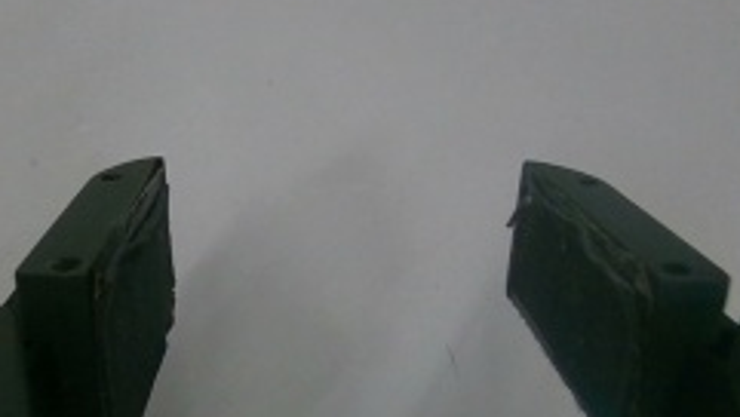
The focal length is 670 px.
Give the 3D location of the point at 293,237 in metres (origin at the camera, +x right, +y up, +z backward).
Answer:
(-0.016, -0.006, -0.139)

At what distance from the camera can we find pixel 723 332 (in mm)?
79

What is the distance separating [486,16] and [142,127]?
8.7 cm

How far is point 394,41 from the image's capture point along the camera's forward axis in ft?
0.523

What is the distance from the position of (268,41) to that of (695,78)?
0.107 metres

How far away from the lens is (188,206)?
135 millimetres

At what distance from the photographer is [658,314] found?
0.252 feet

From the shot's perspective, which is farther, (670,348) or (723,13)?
(723,13)

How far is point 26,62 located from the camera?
5.37 inches

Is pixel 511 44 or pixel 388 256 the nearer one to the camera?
pixel 388 256

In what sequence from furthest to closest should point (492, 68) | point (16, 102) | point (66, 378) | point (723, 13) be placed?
point (723, 13), point (492, 68), point (16, 102), point (66, 378)

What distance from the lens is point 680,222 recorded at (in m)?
0.162

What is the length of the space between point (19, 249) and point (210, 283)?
3.8 centimetres

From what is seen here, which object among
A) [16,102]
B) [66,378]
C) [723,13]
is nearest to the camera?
[66,378]

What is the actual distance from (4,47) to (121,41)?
0.025m

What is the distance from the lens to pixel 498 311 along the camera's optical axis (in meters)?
0.144

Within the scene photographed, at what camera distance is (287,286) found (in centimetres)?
13.5

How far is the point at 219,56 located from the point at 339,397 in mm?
78

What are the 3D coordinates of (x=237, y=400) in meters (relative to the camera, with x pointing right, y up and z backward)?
(-0.026, -0.037, -0.125)

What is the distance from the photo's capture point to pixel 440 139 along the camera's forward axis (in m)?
0.154

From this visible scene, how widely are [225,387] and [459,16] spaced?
0.103 metres

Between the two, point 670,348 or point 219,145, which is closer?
point 670,348

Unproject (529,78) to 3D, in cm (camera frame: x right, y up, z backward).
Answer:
(3.8, 3.1, -16.5)
